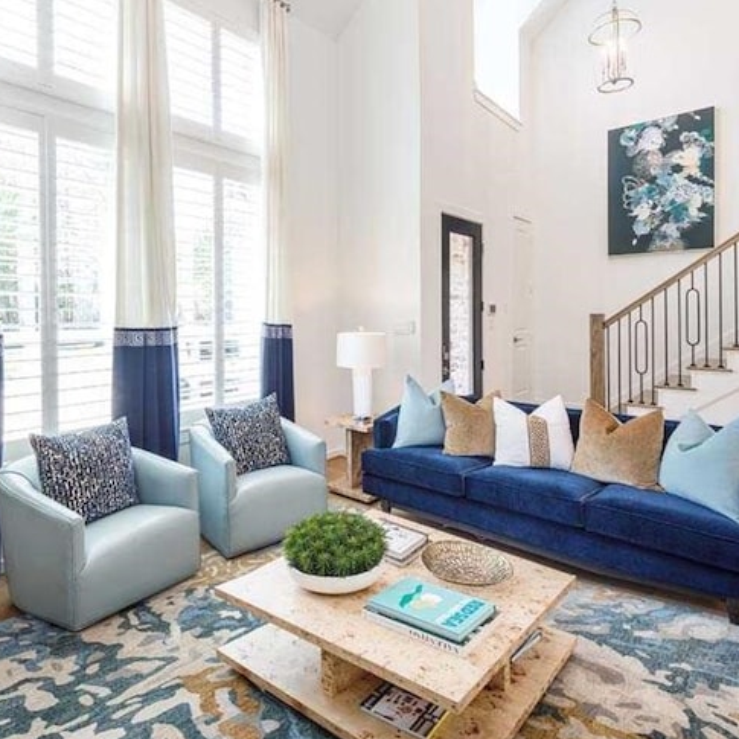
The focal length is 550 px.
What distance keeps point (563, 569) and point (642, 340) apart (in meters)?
3.83

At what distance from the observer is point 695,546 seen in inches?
104

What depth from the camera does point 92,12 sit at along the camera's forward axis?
3178 millimetres

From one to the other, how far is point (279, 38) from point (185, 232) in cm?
195

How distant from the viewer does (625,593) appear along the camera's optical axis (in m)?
2.92

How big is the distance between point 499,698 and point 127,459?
2.13m

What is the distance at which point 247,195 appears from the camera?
4365 mm

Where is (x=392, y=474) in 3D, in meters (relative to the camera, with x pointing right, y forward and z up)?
(0.14, 3.72, -0.69)

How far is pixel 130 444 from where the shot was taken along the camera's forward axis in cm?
322

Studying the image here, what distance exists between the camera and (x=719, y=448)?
9.11ft

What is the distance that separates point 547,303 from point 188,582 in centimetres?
550

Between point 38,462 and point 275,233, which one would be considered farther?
point 275,233

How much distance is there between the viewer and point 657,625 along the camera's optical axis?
2.63 m

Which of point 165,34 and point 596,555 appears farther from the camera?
point 165,34

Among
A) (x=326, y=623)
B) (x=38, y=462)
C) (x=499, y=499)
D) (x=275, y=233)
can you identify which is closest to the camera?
(x=326, y=623)

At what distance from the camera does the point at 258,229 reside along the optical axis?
441cm

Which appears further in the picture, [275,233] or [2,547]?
[275,233]

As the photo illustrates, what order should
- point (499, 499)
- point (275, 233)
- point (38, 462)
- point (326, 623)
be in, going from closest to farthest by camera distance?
point (326, 623)
point (38, 462)
point (499, 499)
point (275, 233)

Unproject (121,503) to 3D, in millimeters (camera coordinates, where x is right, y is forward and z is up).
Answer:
(-1340, 2881, -717)

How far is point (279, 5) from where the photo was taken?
438 centimetres

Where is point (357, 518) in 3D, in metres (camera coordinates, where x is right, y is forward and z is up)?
(-0.05, 2.10, -0.56)

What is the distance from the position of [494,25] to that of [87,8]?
495 centimetres

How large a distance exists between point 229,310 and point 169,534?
2.03 meters
